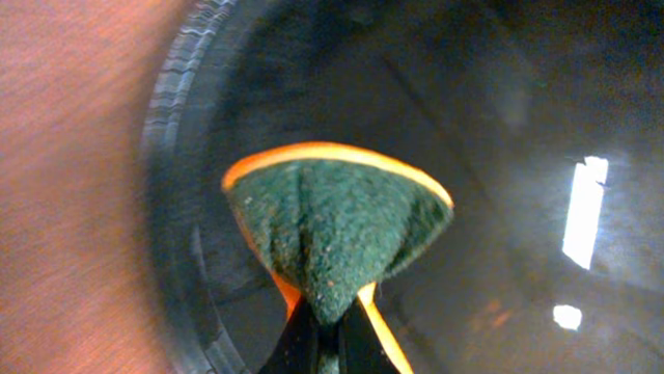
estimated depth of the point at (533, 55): 0.19 meters
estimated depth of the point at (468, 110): 0.19 meters
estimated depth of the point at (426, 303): 0.19 meters
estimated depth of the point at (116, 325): 0.18 meters
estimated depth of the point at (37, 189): 0.17 meters
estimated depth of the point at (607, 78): 0.20 meters
